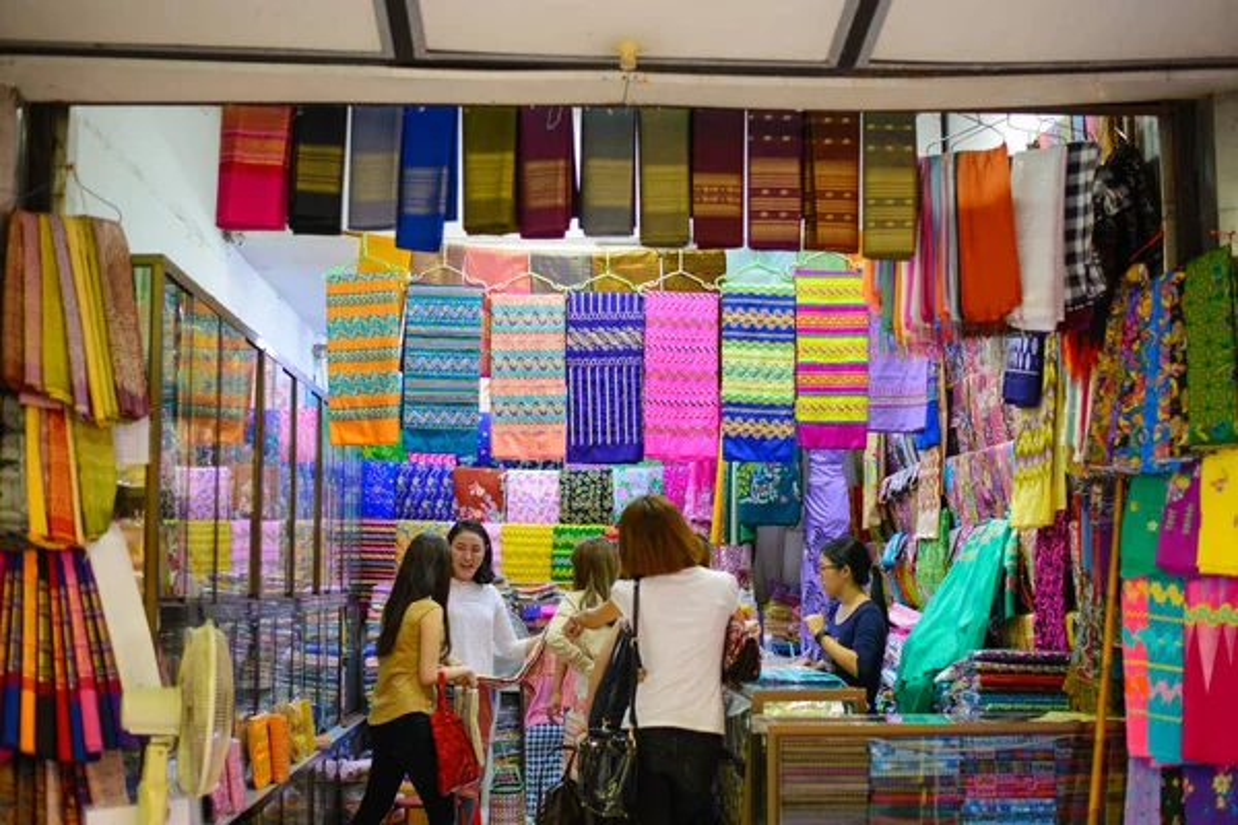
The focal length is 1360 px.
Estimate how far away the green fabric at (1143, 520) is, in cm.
493.0
